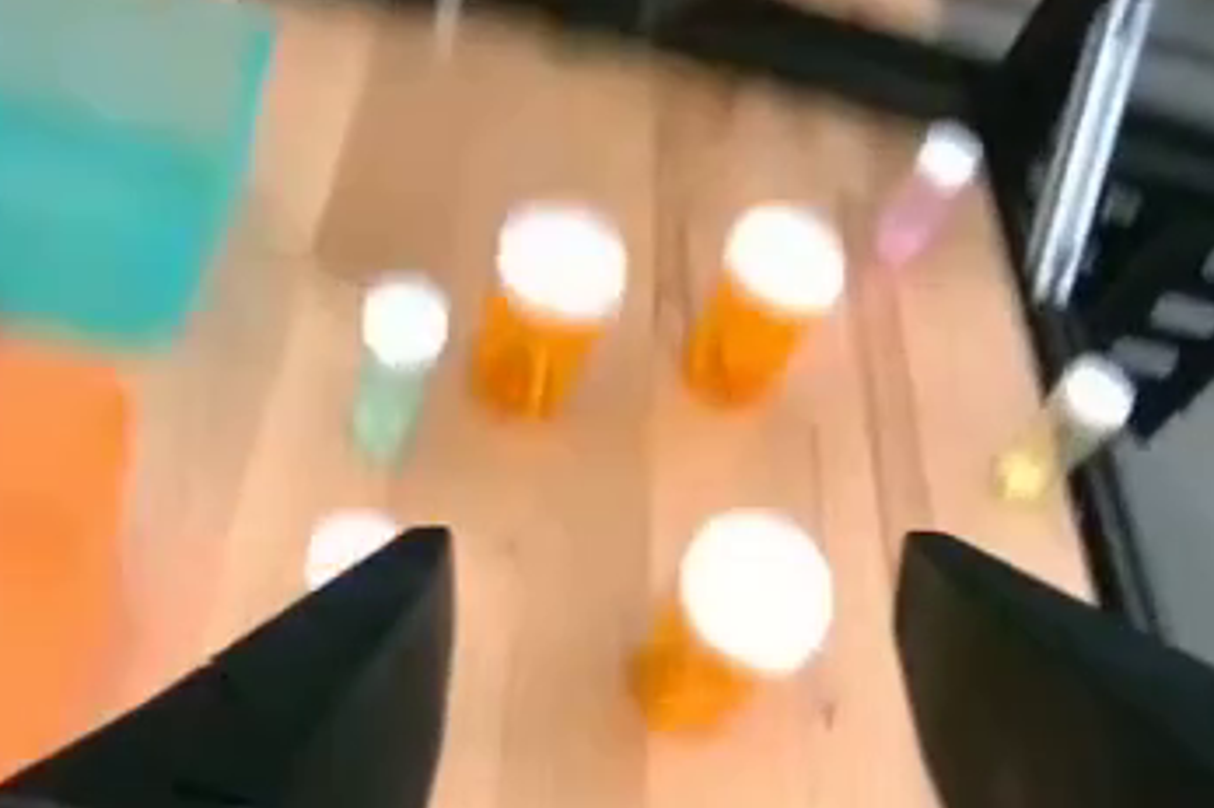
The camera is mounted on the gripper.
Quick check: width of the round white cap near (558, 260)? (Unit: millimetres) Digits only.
44
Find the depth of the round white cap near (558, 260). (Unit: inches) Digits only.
15.3
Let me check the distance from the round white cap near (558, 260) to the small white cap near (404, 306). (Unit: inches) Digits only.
2.3
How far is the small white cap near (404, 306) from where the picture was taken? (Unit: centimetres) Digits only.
36.3
